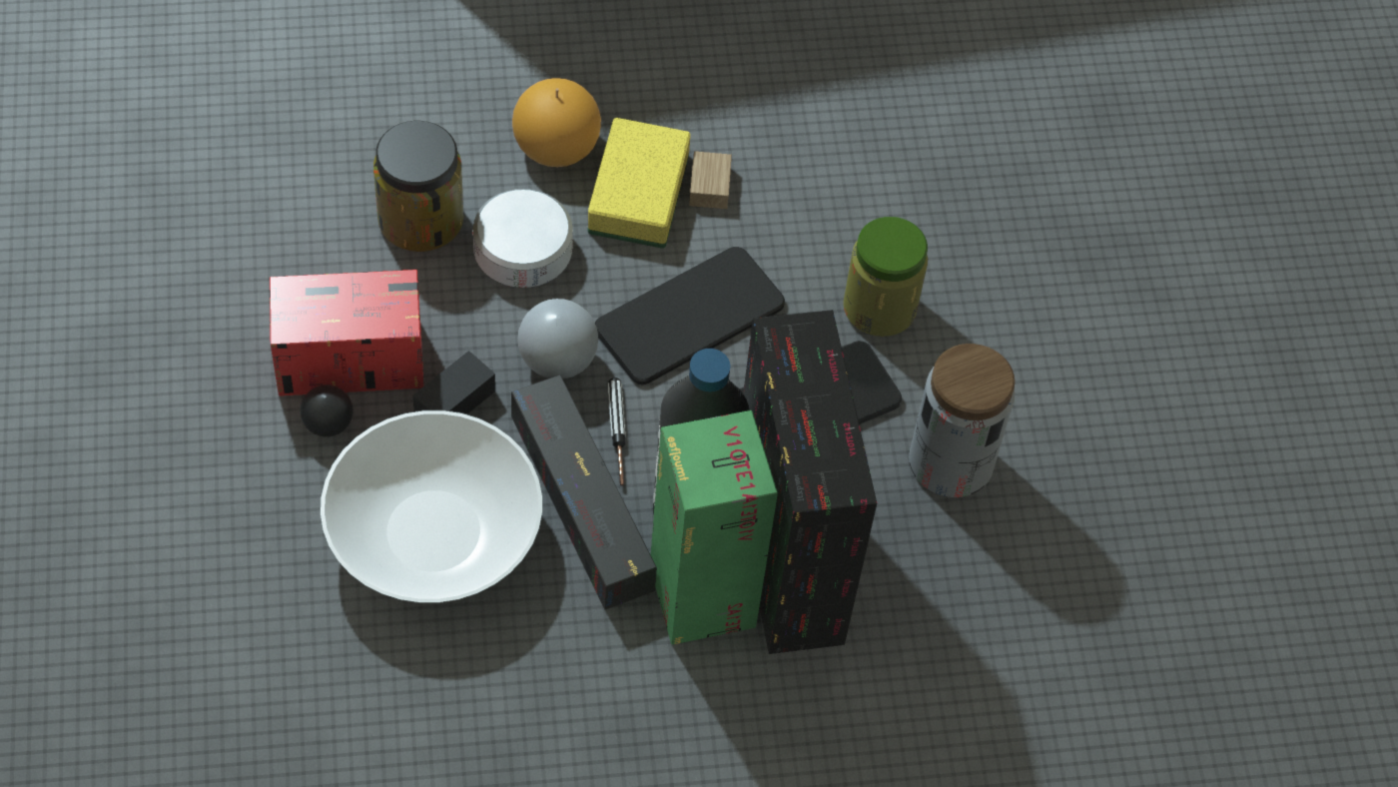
Measured from the camera, the screwdriver near (617, 420) is 2.09 meters away.
From where the picture was taken, the jar near (886, 277) is about 2.09 meters away.
The photo places the box near (711, 525) at a depth of 1.84 meters.
